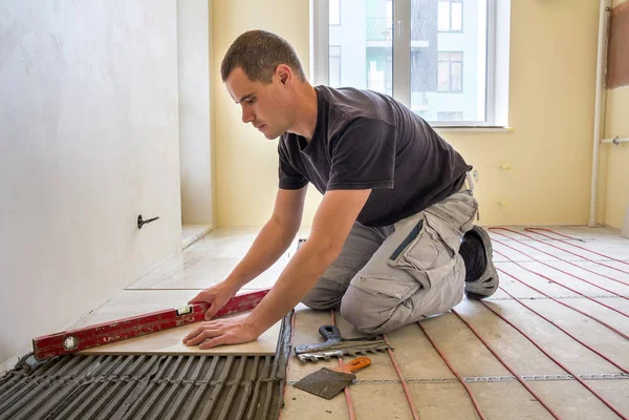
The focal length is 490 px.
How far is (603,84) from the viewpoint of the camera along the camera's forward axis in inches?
149

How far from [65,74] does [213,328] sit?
951 millimetres

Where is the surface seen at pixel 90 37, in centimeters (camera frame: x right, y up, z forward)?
(-81, 62, 175)

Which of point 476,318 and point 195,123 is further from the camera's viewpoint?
point 195,123

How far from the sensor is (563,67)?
152 inches

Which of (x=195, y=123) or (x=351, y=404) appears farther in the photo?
(x=195, y=123)

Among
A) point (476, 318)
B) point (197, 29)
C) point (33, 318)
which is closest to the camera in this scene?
point (33, 318)

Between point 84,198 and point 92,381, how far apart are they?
737mm

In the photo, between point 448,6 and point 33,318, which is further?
point 448,6

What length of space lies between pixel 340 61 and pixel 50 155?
3.02 meters

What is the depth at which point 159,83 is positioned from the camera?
8.20 ft

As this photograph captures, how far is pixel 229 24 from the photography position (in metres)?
3.83

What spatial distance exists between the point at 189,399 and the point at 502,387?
731 mm

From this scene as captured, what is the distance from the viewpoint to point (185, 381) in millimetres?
1164

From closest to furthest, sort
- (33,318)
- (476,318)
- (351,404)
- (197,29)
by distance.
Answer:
1. (351,404)
2. (33,318)
3. (476,318)
4. (197,29)

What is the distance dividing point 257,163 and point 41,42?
2506 millimetres

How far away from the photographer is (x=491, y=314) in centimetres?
171

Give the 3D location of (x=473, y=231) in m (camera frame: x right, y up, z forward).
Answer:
(0.62, -0.08, 1.90)

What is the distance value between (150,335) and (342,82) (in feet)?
10.2

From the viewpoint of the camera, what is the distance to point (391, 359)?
1.33 metres

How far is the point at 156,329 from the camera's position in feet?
4.87

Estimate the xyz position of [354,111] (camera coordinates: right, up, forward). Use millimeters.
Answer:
(105, 255, 1260)

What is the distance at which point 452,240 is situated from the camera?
1633mm
